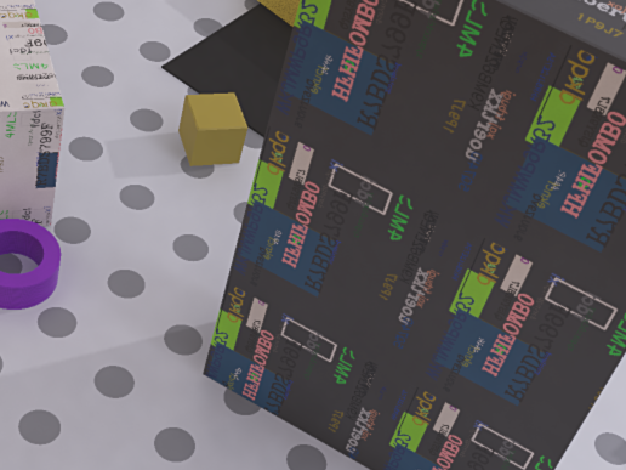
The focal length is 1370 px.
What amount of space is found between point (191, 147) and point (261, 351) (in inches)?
7.27

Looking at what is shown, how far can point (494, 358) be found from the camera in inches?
24.96

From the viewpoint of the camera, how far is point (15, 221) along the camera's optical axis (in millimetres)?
763

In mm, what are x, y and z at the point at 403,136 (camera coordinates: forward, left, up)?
(581, -38, 41)

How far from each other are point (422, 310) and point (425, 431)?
8.0 cm

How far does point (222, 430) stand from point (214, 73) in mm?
286

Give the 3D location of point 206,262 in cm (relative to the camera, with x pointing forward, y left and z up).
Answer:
(80.0, 6.2, -1.6)

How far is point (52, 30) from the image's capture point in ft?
2.991

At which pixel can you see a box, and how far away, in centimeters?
(470,193), 58.3 centimeters

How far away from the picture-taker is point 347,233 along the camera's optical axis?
630 millimetres

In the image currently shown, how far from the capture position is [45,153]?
748 mm

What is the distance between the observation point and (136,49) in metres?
0.917

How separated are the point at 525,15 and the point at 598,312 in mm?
141

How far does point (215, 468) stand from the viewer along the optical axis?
704 millimetres

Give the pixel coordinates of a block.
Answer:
(212,129)

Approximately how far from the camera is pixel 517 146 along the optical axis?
1.827ft
